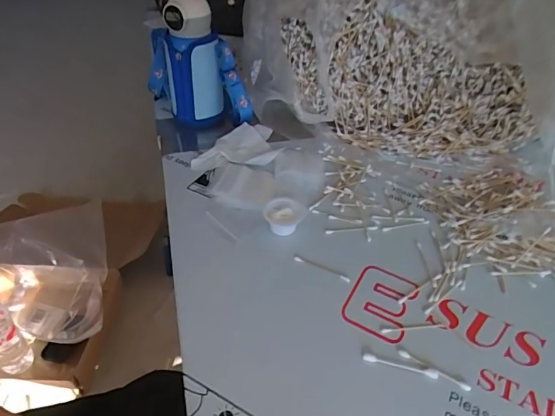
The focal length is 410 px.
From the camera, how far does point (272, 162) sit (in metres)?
0.636

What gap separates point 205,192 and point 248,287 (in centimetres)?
17.3

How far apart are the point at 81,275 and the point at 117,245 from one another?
31.4 cm

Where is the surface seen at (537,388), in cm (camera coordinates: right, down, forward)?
(25.2, 17.5, 39.7)

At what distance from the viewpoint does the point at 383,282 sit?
48.9 cm

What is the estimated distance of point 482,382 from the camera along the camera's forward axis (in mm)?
402

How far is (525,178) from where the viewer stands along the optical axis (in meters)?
0.632

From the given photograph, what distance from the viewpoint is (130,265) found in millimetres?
1003

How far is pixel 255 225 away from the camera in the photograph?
0.541 metres

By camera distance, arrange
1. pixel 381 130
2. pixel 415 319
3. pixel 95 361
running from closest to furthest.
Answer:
pixel 415 319
pixel 381 130
pixel 95 361

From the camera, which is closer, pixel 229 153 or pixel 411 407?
pixel 411 407

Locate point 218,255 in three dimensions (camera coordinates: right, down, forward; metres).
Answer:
(-0.075, 0.060, 0.518)

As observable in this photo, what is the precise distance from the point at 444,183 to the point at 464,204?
0.056m

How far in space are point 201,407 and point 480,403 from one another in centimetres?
26.1

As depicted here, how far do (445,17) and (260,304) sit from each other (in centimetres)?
52.9

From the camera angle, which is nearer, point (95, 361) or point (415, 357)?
point (415, 357)

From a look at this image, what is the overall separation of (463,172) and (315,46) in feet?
1.007

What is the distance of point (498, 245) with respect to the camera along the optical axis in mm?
529

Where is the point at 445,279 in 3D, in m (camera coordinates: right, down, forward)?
(0.200, 0.085, 0.489)

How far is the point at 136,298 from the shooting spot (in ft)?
3.183

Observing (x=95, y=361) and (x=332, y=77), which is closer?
(x=332, y=77)

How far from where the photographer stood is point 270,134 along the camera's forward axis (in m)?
0.699

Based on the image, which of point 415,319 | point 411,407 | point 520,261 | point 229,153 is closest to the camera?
point 411,407
